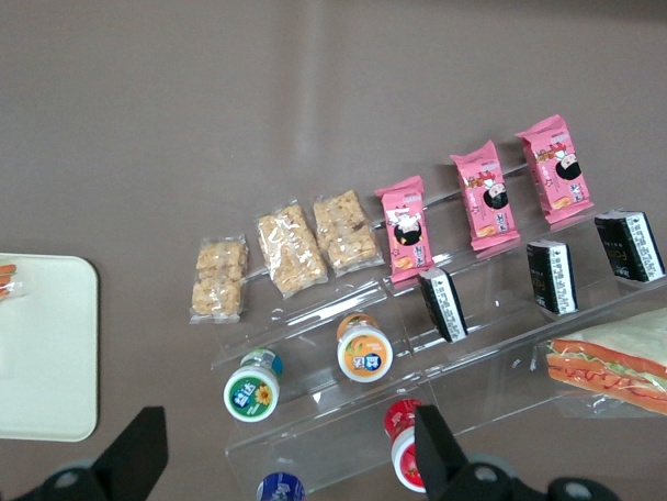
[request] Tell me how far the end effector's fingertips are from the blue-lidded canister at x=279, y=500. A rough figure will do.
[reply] 0.31 metres
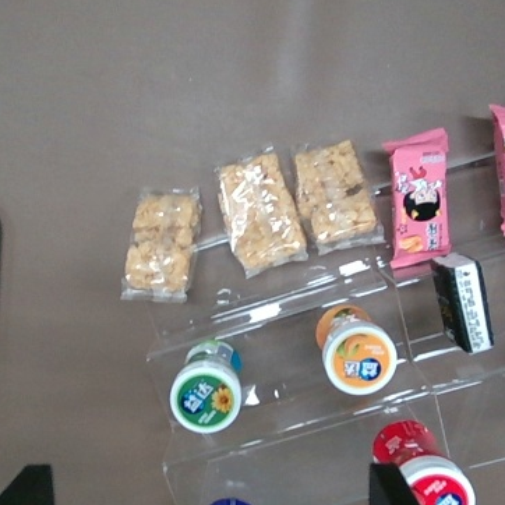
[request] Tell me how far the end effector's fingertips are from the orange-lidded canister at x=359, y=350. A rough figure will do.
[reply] 0.27 metres
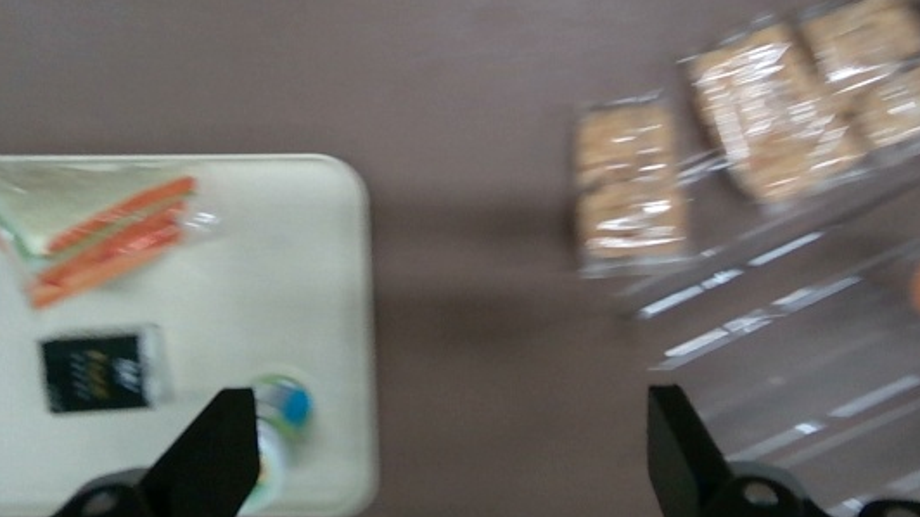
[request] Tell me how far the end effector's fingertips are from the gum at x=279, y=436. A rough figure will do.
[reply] 0.37 metres
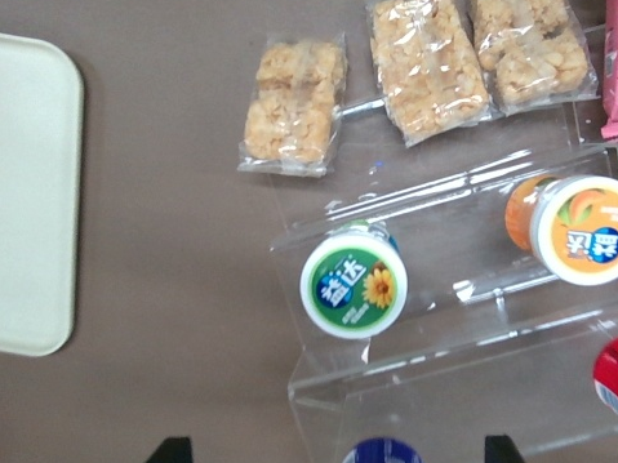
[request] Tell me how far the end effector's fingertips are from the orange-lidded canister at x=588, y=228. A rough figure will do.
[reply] 0.17 metres
